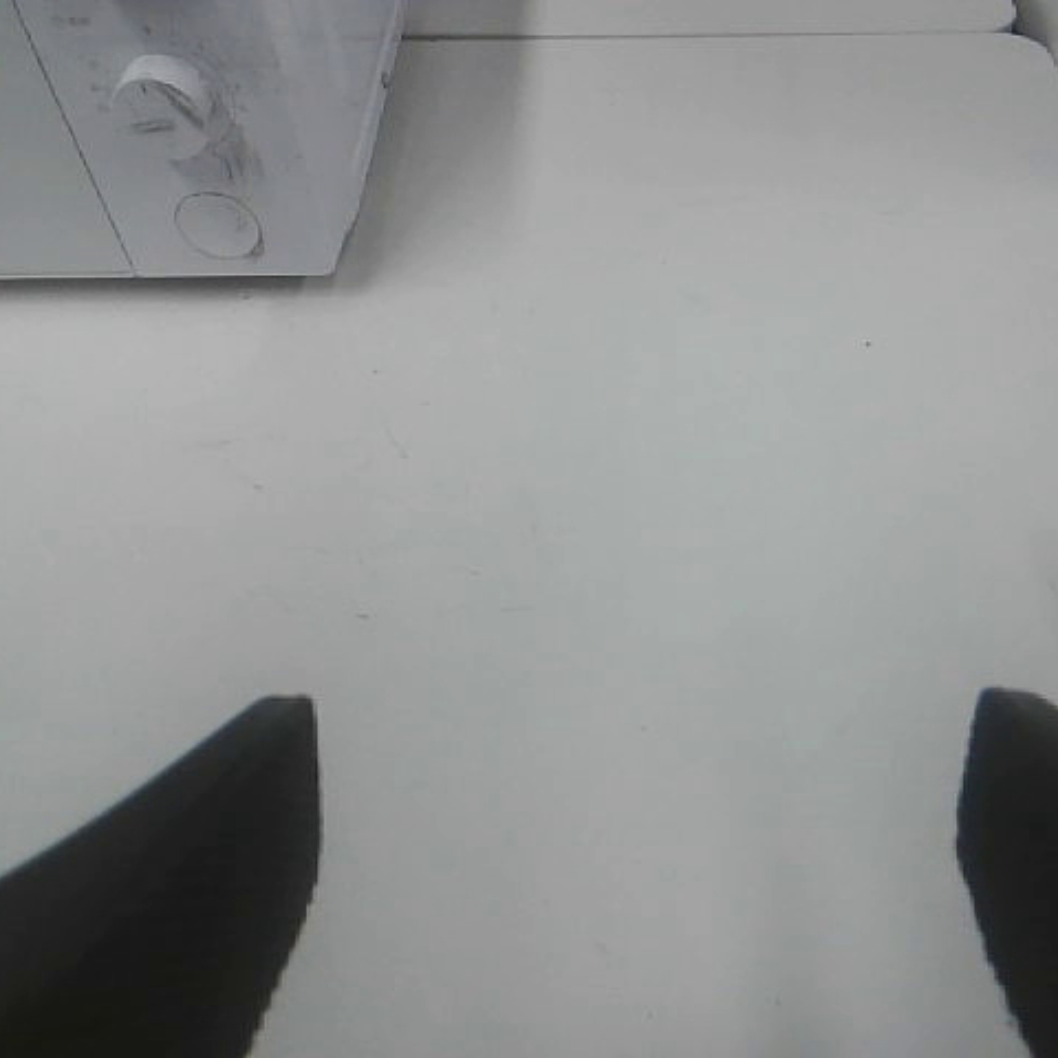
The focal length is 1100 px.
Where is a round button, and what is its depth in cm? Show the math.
Location: (217, 221)
Edge pixels: (177, 225), (258, 225)
Size in the image = 258 - 177 = 81 px
Real size ≈ 3.6 cm
Depth = focal length · real size / size in the image = 1100 · 3.6 / 81 = 48.9 cm
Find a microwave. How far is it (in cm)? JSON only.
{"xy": [124, 137], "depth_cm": 45.7}
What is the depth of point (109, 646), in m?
0.406
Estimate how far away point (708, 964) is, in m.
0.333
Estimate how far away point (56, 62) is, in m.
0.432
